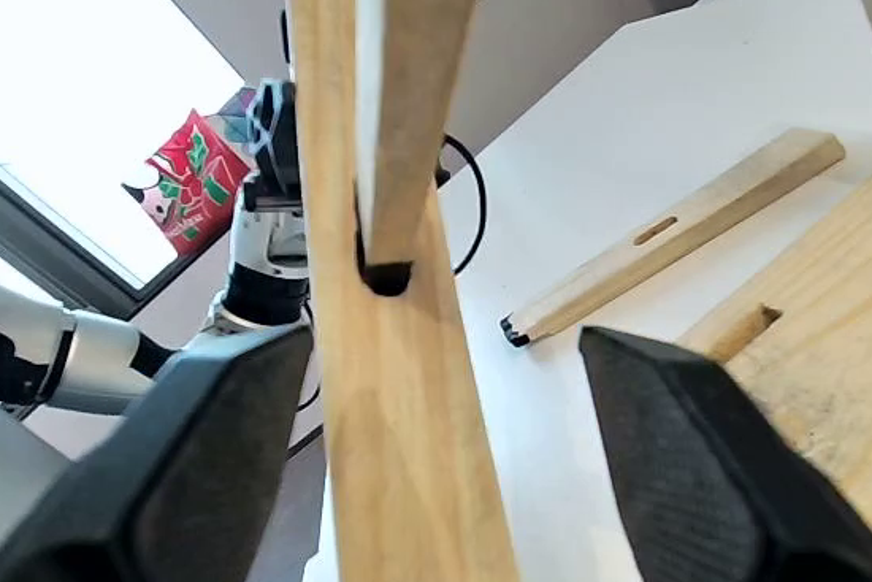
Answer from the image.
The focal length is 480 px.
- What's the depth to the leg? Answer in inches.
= 13.8
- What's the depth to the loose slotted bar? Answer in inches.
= 12.5
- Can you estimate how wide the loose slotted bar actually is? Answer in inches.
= 1.3
